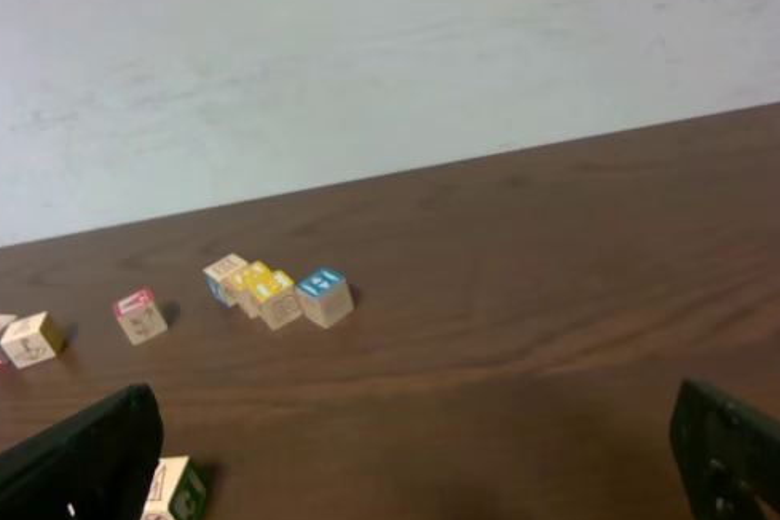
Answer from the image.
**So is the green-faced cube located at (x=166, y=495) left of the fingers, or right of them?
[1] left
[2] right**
1

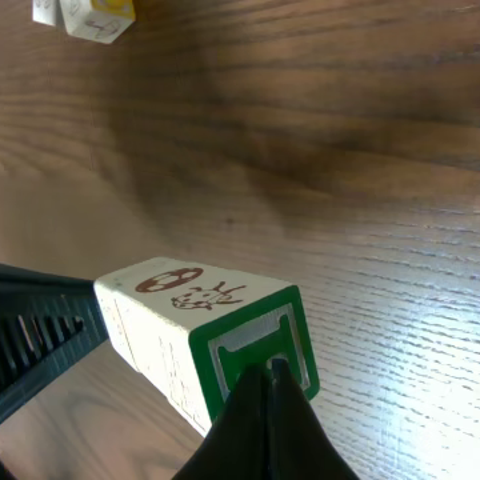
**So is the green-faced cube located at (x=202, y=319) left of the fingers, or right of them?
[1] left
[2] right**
1

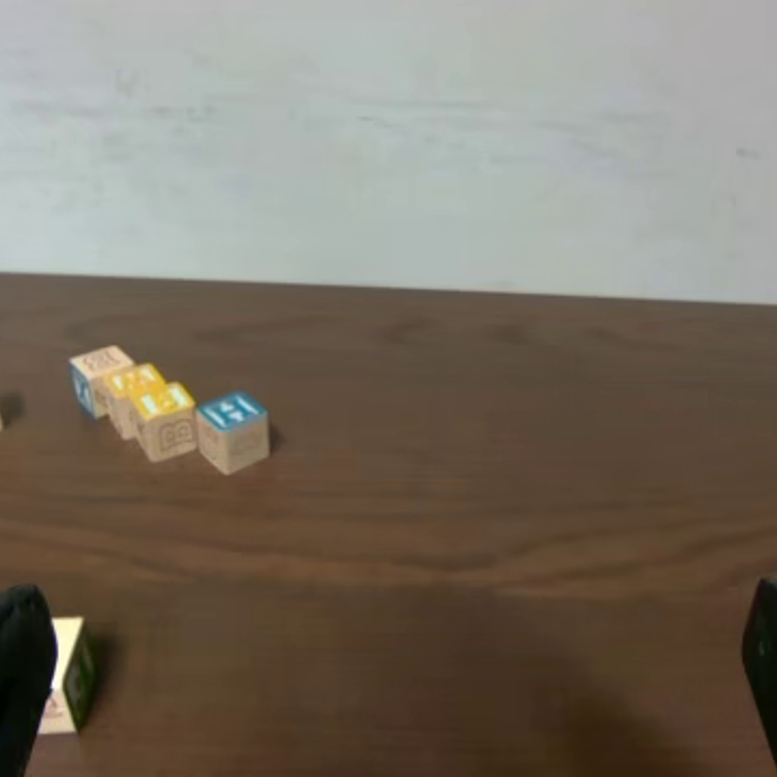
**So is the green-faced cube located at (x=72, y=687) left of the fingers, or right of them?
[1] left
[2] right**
1

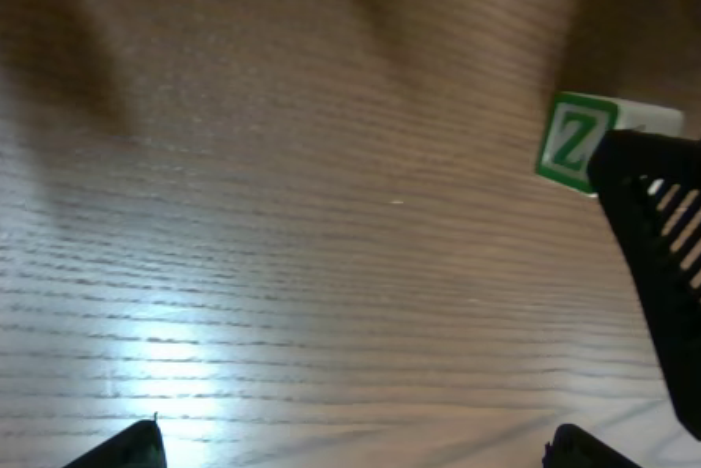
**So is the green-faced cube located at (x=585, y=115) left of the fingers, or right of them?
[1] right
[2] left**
1

